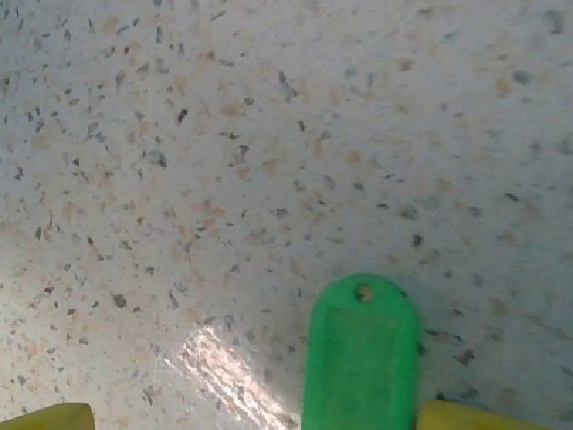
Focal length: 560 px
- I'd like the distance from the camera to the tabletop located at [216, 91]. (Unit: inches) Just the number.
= 4.9
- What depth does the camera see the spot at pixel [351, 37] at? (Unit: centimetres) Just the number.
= 11.5
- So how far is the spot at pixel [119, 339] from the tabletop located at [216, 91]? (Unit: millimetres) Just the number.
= 65
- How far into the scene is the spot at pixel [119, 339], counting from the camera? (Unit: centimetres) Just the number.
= 13.6
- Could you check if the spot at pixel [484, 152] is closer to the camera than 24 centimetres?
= Yes
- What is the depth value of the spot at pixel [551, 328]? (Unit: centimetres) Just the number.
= 10.4
